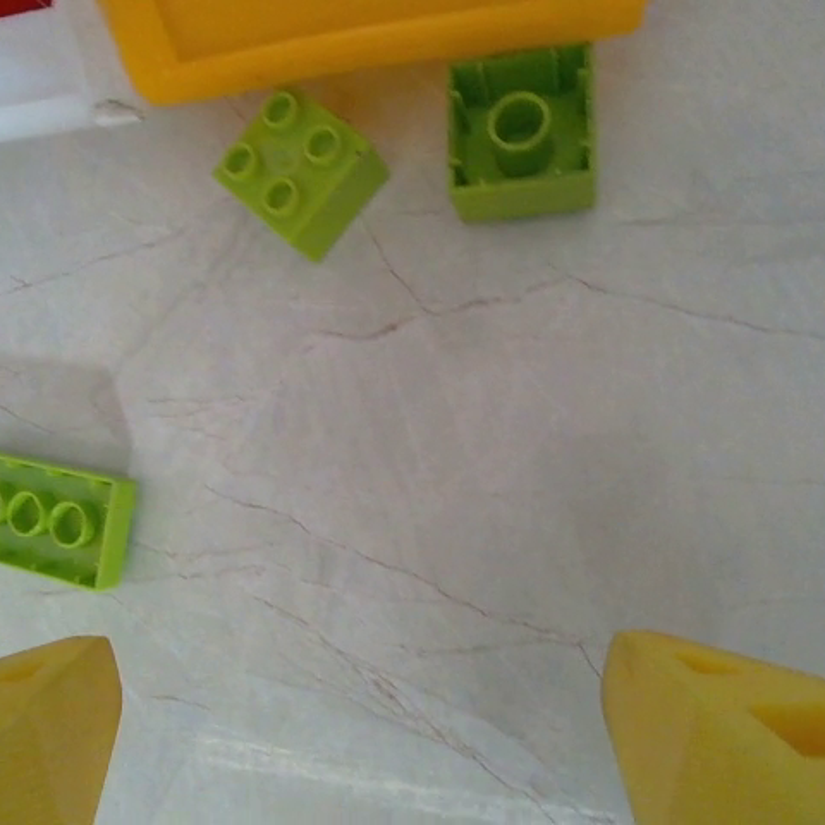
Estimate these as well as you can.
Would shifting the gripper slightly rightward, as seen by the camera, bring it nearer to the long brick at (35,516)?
No.
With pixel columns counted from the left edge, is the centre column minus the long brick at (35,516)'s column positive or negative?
Positive.
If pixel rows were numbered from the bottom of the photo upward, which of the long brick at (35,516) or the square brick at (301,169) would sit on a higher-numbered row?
The square brick.
